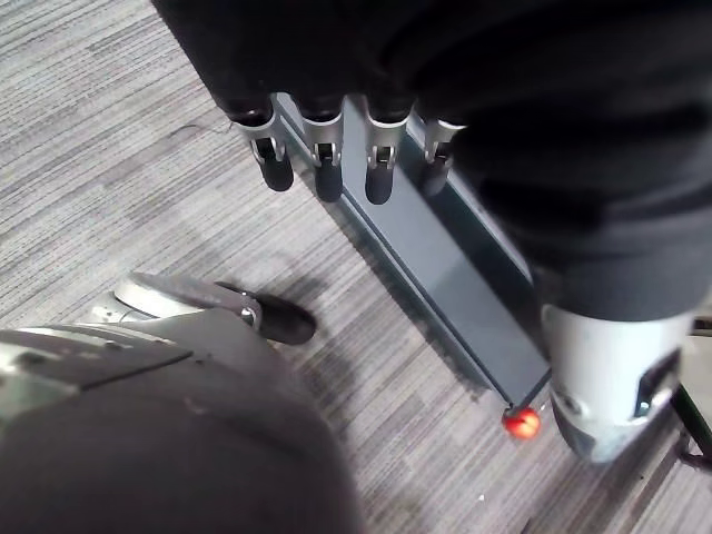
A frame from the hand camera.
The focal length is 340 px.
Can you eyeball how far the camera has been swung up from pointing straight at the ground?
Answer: 16°
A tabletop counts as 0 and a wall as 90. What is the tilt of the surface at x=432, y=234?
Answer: 3°
